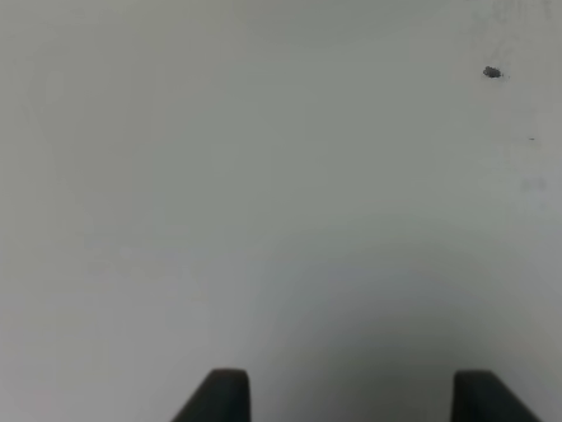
From the lens, the surface at (263, 212) is about 397 millimetres away.
The 3D distance between the surface at (520, 5) and the surface at (340, 300) comes to 215 millimetres.
Of the pair the surface at (520, 5) and the surface at (502, 254), the one farther out is the surface at (520, 5).
The distance from the camera to the surface at (340, 300) is 367 millimetres.
Out of the surface at (336, 417) and the surface at (359, 160), closest to the camera is the surface at (336, 417).
The depth of the surface at (165, 261) is 390 millimetres.
